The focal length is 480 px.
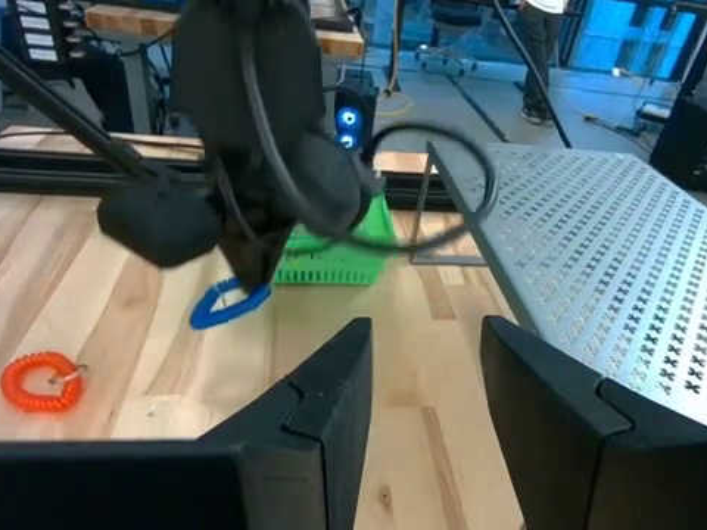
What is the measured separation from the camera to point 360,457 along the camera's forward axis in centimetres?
8.7

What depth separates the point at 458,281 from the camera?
1.616 feet

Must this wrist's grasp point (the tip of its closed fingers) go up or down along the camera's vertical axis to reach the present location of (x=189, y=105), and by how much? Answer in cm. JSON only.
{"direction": "up", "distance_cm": 8.1}

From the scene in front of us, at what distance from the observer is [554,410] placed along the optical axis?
0.223 ft

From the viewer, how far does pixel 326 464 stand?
6.1 cm

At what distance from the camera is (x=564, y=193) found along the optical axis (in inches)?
14.57

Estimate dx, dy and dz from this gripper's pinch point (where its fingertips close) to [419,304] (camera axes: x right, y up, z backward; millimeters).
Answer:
(44, -19, -349)

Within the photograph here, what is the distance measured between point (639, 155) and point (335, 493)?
3.775 meters

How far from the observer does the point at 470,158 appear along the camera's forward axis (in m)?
0.412

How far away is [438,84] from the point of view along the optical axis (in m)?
4.206

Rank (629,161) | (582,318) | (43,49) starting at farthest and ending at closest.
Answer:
(43,49) > (629,161) > (582,318)

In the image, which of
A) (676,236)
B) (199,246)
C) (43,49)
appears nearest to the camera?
(199,246)

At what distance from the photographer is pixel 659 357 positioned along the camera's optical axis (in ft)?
0.733

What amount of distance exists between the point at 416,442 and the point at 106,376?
227mm

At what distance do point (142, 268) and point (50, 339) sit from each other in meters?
0.103

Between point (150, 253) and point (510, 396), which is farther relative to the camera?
point (150, 253)

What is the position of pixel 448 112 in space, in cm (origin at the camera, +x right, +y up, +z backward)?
(72.4, 115.4, -359.1)

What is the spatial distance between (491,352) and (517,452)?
2.0 cm

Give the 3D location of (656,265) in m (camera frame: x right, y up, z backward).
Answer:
(0.196, 0.000, -0.295)

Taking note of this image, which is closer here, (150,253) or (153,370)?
(150,253)

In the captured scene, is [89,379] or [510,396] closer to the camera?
[510,396]

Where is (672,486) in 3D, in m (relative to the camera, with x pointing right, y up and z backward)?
(0.031, -0.022, -0.044)

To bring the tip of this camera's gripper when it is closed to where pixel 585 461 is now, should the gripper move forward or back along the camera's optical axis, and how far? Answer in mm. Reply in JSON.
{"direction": "back", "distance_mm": 48}

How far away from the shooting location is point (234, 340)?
0.398m

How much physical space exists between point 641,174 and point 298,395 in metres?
0.463

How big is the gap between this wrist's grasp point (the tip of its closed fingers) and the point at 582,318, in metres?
0.169

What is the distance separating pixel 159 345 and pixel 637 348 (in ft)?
1.093
